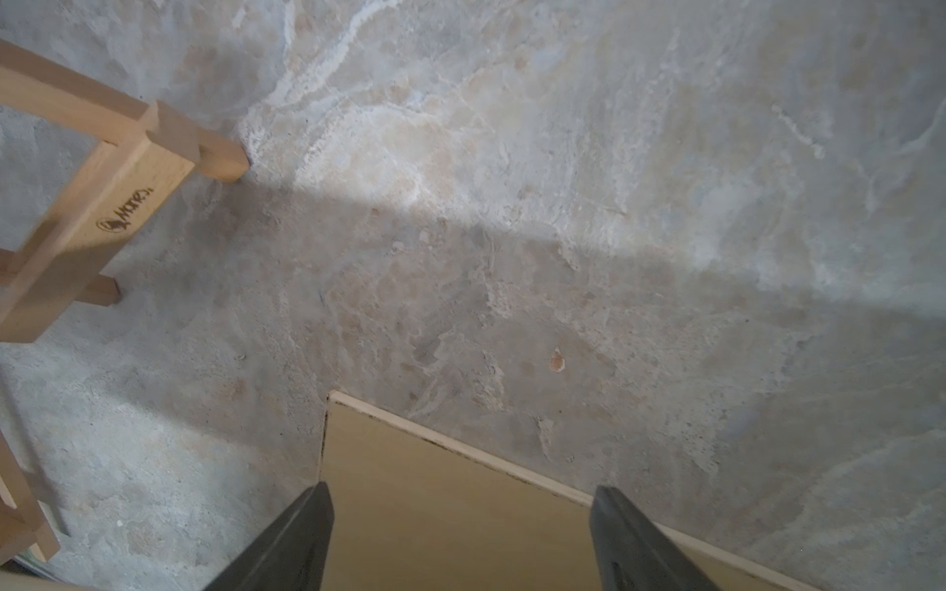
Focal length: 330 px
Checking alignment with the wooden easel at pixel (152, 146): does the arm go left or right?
Left.
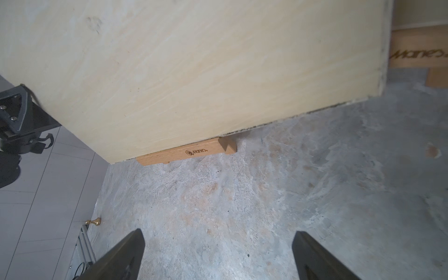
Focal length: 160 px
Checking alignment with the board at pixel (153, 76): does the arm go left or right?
Left.
